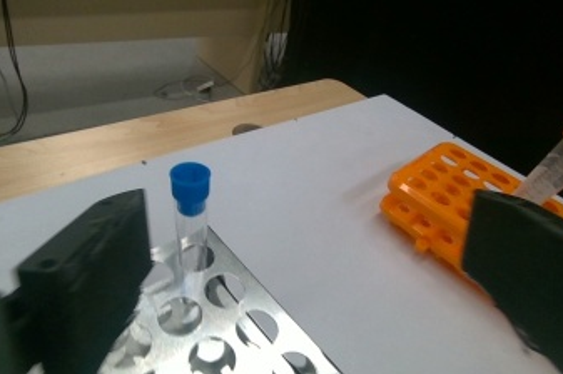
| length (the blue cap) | 23 mm |
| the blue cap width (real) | 14 mm |
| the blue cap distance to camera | 149 mm |
